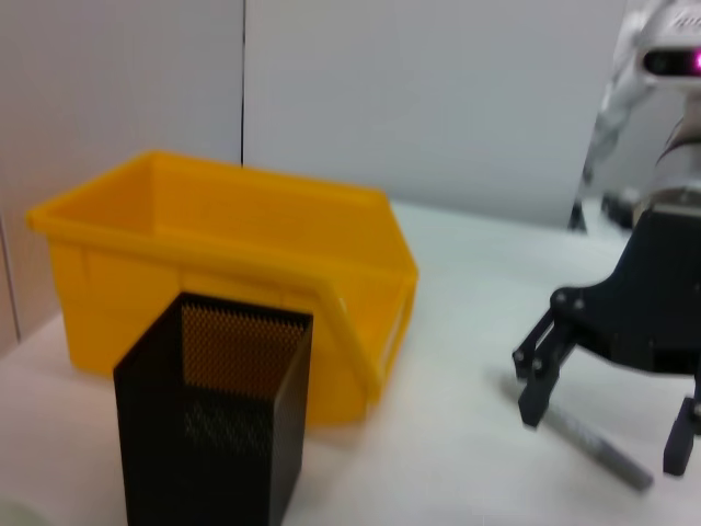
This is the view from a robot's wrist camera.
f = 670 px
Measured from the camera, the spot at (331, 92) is 0.77 metres away.
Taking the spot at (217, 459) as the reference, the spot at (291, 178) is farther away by 0.18 metres.
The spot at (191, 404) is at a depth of 0.29 metres.
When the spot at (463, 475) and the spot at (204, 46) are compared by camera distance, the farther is the spot at (204, 46).
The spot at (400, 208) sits 0.77 metres from the camera.
